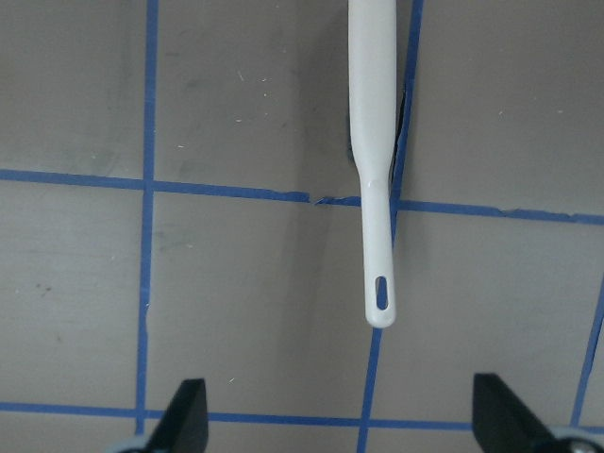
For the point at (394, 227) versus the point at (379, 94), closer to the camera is the point at (379, 94).
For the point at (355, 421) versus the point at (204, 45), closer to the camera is the point at (204, 45).
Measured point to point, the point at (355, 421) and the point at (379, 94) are 33.8 centimetres apart.
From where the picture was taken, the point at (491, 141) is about 42.0 centimetres away.
